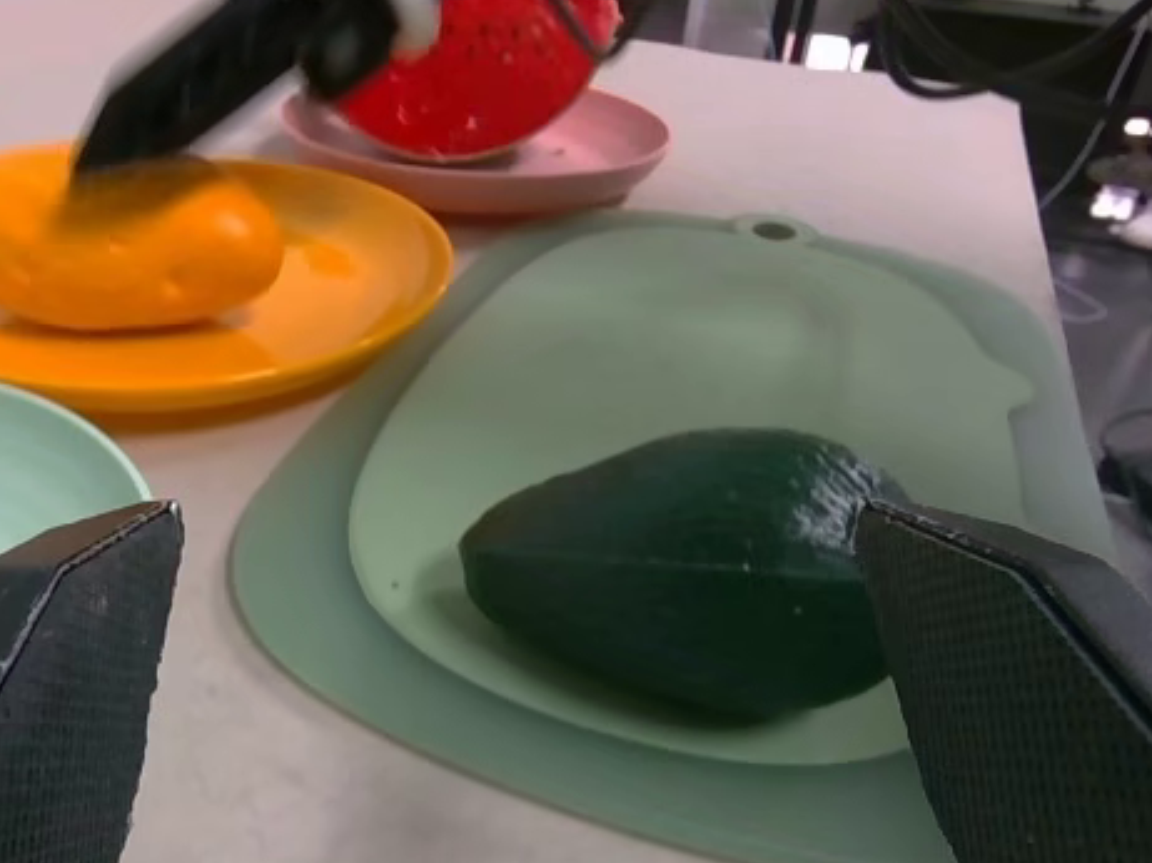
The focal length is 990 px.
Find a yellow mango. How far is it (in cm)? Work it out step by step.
Position in the image: (113, 240)
Edges: (88, 332), (119, 181)
Apparent size = sqrt((119 - 88)^2 + (332 - 181)^2) = 154 px
True size: about 4.7 cm
Distance = focal length * true size / apparent size = 990 * 4.7 / 154 = 30.2 cm
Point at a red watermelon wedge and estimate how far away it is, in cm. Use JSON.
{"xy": [480, 66], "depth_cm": 46.1}
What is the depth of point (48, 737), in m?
0.070
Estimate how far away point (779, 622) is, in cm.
17.1
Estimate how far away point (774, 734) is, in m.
0.190
